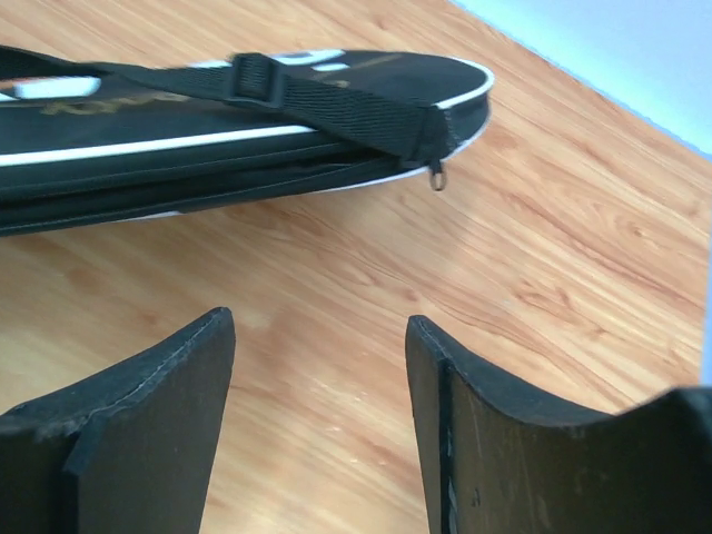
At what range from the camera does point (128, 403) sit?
7.7 cm

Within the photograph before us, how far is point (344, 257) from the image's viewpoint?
14.00 inches

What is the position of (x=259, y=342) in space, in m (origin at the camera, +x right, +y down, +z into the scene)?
(-0.064, 0.049, 0.313)

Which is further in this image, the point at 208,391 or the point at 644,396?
the point at 644,396

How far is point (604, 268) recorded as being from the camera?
1.419 ft

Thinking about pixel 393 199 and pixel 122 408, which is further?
pixel 393 199

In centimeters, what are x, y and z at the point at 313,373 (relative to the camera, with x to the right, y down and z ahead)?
(-2.9, 7.0, 31.6)

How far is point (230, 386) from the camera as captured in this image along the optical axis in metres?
0.297

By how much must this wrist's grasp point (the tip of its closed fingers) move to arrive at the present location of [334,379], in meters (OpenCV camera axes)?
(-0.003, 0.058, 0.170)

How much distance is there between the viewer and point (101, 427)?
0.218ft

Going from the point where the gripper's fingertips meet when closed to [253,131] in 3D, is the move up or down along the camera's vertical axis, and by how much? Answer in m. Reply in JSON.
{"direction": "up", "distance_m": 0.065}

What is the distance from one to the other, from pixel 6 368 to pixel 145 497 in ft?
0.800

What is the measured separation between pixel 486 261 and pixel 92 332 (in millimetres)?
292

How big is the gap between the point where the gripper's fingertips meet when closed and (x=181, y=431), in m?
0.058

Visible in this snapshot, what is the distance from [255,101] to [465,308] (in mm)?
252

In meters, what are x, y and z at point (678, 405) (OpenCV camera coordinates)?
(0.023, 0.010, 0.035)

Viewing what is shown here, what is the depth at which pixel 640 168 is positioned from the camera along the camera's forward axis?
500 millimetres

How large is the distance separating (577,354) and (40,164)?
384 millimetres

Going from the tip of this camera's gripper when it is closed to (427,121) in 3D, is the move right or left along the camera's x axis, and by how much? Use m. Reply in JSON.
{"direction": "right", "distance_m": 0.040}

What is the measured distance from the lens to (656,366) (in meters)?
0.409

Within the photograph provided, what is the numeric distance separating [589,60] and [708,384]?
34.7cm

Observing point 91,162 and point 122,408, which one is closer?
point 122,408

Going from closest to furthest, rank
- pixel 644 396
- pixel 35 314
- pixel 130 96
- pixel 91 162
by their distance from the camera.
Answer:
pixel 91 162
pixel 130 96
pixel 35 314
pixel 644 396

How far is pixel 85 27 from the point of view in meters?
0.361

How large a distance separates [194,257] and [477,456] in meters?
0.283

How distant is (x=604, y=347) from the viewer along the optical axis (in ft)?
1.311

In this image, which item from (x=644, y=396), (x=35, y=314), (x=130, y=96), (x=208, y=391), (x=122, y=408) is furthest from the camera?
(x=644, y=396)
